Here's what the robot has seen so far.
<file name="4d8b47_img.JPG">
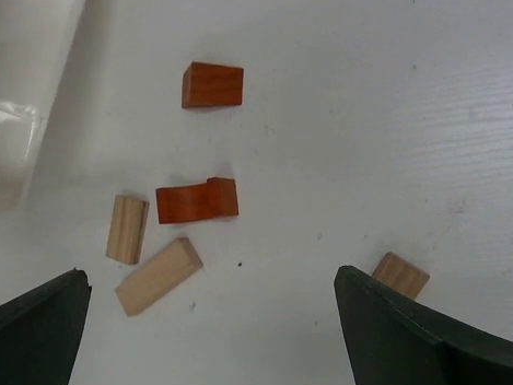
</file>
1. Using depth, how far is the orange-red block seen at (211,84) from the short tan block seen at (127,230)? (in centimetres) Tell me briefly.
Approximately 14.7 centimeters.
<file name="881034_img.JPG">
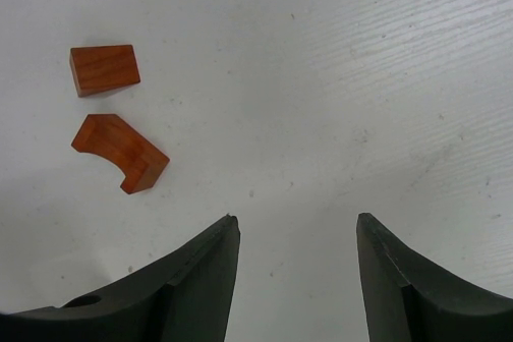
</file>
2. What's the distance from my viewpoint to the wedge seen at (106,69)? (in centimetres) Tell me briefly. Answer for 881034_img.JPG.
29.5 centimeters from the camera.
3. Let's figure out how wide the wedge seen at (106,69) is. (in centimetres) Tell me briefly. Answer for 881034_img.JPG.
I'd estimate 4.4 centimeters.
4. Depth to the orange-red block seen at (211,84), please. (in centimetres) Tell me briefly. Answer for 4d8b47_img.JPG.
It's about 33.7 centimeters away.
